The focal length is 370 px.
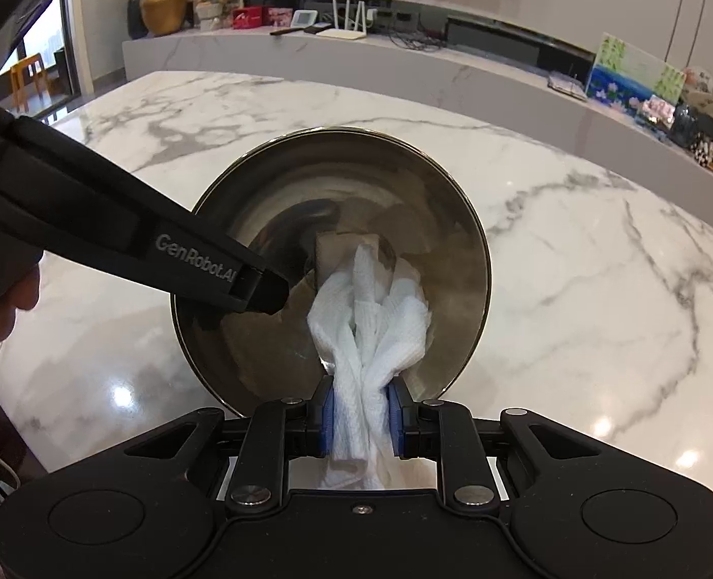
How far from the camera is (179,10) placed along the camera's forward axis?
1.640 metres

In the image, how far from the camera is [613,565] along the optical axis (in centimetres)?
3.4

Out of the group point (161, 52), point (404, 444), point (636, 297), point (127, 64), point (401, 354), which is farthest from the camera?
point (127, 64)

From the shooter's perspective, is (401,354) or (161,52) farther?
(161,52)

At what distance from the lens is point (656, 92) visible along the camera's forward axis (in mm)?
1004

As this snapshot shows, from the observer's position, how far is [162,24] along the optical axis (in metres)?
1.654

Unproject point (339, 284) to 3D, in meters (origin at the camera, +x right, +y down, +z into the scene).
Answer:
(-0.007, -0.002, 0.144)

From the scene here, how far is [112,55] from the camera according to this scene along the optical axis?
1.885 m

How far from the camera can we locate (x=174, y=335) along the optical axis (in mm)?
213

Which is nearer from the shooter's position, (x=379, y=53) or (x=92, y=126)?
(x=92, y=126)

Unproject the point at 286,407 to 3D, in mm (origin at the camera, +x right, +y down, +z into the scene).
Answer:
(-18, 30, 91)

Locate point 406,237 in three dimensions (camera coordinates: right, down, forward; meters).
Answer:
(0.018, -0.019, 0.139)

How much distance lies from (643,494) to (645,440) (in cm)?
19.3

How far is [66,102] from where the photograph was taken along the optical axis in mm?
1898

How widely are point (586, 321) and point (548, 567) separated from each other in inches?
9.77

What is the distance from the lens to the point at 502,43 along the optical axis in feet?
4.195

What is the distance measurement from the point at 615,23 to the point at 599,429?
1.606m

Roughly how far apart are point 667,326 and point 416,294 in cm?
25.9

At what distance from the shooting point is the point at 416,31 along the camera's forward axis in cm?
139.0

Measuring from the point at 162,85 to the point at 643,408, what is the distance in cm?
81.2

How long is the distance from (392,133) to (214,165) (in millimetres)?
205

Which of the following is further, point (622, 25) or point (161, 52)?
point (161, 52)

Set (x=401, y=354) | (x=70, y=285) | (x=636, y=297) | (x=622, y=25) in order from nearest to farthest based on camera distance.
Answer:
(x=401, y=354) → (x=70, y=285) → (x=636, y=297) → (x=622, y=25)
